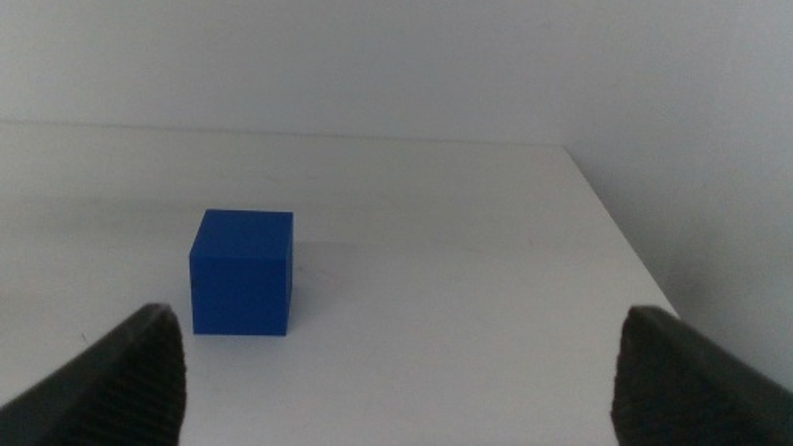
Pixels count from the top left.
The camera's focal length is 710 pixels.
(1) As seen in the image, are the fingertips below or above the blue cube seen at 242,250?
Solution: In the image, the fingertips are below the blue cube seen at 242,250.
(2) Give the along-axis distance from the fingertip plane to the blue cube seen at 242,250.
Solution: Looks like 0.236 meters.
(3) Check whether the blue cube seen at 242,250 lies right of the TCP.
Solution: No.
